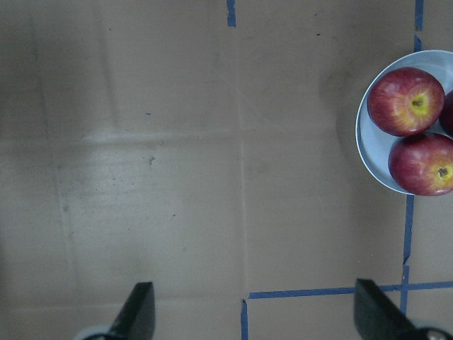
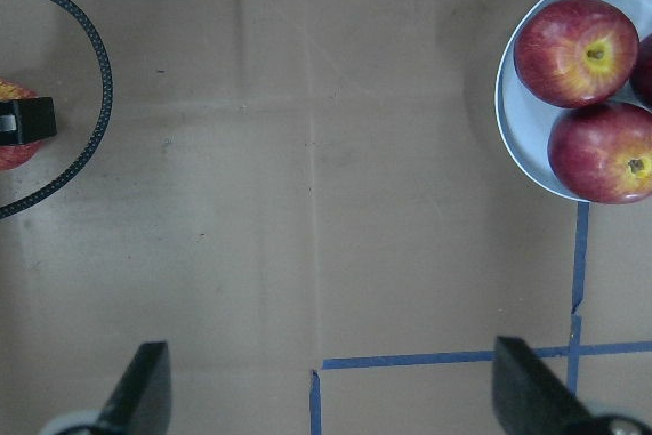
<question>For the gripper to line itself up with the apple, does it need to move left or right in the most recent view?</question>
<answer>right</answer>
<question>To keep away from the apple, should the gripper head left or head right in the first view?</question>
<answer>left</answer>
